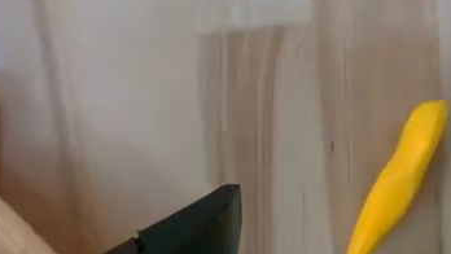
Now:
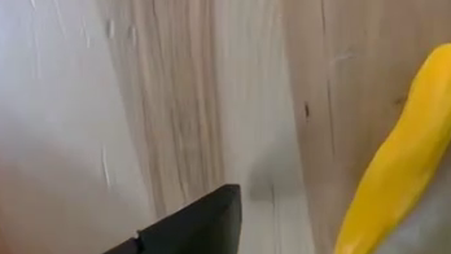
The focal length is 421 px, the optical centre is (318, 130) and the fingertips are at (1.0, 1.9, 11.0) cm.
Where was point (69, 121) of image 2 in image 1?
[164, 147]
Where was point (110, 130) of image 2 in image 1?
[193, 154]
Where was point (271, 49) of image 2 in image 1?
[310, 105]
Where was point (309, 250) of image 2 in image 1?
[328, 251]
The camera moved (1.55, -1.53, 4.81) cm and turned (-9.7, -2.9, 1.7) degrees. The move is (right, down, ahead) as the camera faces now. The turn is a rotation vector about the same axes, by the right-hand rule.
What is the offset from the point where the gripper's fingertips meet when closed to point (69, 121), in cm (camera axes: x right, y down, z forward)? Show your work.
Match in image 1: (164, 147)
Lens distortion: small
Without the rotation = (164, 147) rotated by (9.7, 2.9, -1.7) degrees = (186, 80)
Parallax in x = 186 - 69 = 117 px
Pixels from centre = 186 - 318 = -132 px
Depth = (focal length * move right - pixels from centre * move ahead) / parallax = (421 * 1.55 - (-132) * 4.81) / 117 = (652.55 - (-634.92)) / 117 = 1287.47 / 117 = 11.0 cm
Right of the camera = (x - centre x) * depth / focal length = (69 - 318) * 11.0 / 421 = -6.5 cm
Down from the camera = (y - centre y) * depth / focal length = (121 - 130) * 11.0 / 421 = -0.2 cm
Offset = (right, down, depth) - fingertips = (-6.5, -0.2, 11.0) - (1.0, 1.9, 11.0) = (-7.5, -2.1, 0.0) cm
Between the fingers? no
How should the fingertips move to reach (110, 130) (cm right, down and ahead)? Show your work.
Match in image 1: (193, 154)
Lens distortion: small
Without the rotation = (193, 154) rotated by (9.7, 2.9, -1.7) degrees = (215, 86)
Parallax in x = 215 - 110 = 105 px
Pixels from centre = 215 - 318 = -103 px
Depth = (focal length * move right - pixels from centre * move ahead) / parallax = (421 * 1.55 - (-103) * 4.81) / 105 = (652.55 - (-495.43)) / 105 = 1147.98 / 105 = 10.9 cm
Right of the camera = (x - centre x) * depth / focal length = (110 - 318) * 10.9 / 421 = -5.4 cm
Down from the camera = (y - centre y) * depth / focal length = (130 - 130) * 10.9 / 421 = 0.0 cm
Offset = (right, down, depth) - fingertips = (-5.4, 0.0, 10.9) - (1.0, 1.9, 11.0) = (-6.4, -1.9, -0.1) cm
Between the fingers? no
